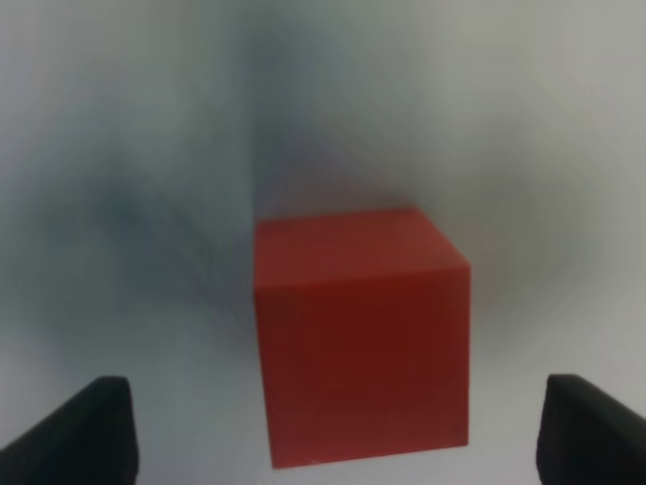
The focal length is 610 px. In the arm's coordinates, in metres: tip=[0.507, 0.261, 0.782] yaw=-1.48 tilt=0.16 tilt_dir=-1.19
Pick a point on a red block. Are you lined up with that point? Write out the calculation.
Red block: at (362, 333)
Where the gripper would land: (345, 395)
Gap right in the picture ~ 0.002 m
Gap up in the picture ~ 0.015 m
Picture right, in the arm's axes = (cos(yaw), sin(yaw)) = (cos(-1.48), sin(-1.48)) = (0.091, -0.996)
Picture up, in the arm's axes = (-sin(yaw), cos(yaw)) = (0.996, 0.091)
Move = gap right * picture right + gap up * picture up = 0.002 * (0.091, -0.996) + 0.015 * (0.996, 0.091) = (0.015, -0.001) m
Target = tip + move = (0.507, 0.261) + (0.015, -0.001) = (0.522, 0.260) m
Length of the move = sqrt(0.015**2 + (-0.001)**2) = 0.015 m
Lined up (within 0.02 m)? 0.015 < 0.02, so yes
